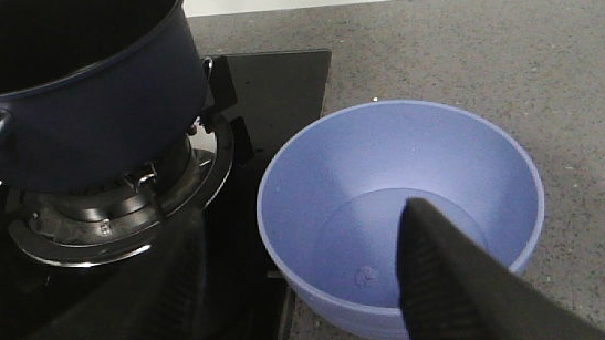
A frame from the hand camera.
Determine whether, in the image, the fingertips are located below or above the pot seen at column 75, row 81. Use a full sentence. In the image, the fingertips are below the pot seen at column 75, row 81.
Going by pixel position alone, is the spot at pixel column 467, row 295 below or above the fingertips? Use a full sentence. The spot at pixel column 467, row 295 appears below the fingertips in the shot.
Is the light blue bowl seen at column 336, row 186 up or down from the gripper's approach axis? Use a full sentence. For pointing at the light blue bowl seen at column 336, row 186, the required vertical shift in the gripper's own frame is down.
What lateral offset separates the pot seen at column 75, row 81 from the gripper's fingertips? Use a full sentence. The horizontal offset in the image from the tool tip to the pot seen at column 75, row 81 is 123 millimetres left.
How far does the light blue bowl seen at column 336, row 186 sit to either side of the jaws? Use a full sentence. The sideways correction needed to align the end effector with the light blue bowl is 25 millimetres right.
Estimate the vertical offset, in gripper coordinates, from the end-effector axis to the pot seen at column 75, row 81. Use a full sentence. The up/down offset of the pot seen at column 75, row 81 from the tool axis, in the end effector's frame, is 27 millimetres down.
